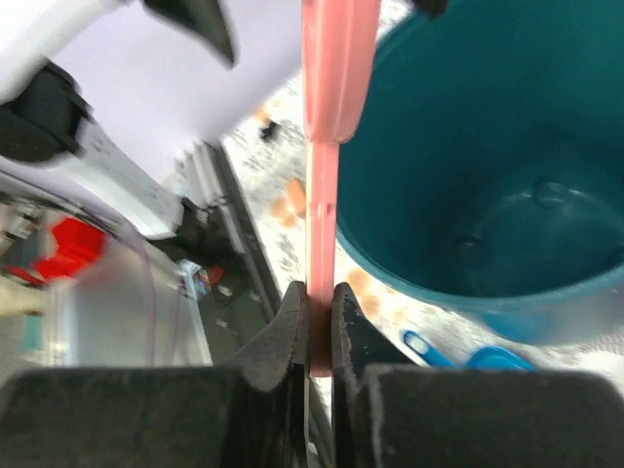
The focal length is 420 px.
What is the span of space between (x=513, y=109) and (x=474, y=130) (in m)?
0.04

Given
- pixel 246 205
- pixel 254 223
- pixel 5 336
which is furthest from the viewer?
pixel 5 336

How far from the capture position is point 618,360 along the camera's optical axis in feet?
1.27

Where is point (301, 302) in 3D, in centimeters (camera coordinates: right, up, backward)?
(-0.3, -2.0, -12.0)

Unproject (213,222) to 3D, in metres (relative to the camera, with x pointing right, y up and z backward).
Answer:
(-0.182, 0.021, -0.783)

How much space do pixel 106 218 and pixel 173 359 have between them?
1.432ft

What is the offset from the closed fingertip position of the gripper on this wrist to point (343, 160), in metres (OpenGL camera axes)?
(0.021, 0.077, -0.176)

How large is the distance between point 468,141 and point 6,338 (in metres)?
2.52

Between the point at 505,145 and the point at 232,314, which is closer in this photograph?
the point at 505,145

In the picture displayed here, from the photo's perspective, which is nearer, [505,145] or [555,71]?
[555,71]

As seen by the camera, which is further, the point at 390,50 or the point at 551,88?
the point at 551,88

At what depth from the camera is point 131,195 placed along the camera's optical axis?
1.799ft

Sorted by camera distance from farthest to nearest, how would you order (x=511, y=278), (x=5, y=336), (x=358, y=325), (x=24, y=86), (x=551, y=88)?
(x=5, y=336) > (x=511, y=278) > (x=24, y=86) > (x=551, y=88) > (x=358, y=325)

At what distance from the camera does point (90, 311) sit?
0.93 m

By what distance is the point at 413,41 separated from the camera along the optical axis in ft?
1.08

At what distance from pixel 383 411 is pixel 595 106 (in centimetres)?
41.1

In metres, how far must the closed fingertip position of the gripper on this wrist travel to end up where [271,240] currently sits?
0.56

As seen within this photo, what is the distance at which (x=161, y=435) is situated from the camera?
31 mm

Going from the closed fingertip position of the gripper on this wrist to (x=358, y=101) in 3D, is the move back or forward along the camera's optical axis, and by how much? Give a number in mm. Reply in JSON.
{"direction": "back", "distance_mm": 59}

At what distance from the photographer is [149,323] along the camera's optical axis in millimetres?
796

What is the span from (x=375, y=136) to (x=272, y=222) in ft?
1.28

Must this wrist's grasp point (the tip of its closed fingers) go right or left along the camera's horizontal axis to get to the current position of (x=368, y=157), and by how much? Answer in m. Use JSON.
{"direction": "right", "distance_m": 0.043}

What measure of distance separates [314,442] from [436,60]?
12.83 inches

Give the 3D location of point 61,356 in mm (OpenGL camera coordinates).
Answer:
(-541, -265, -919)

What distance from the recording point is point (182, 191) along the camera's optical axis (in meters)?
0.91

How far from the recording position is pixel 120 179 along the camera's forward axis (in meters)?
0.53

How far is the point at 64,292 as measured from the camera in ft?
3.34
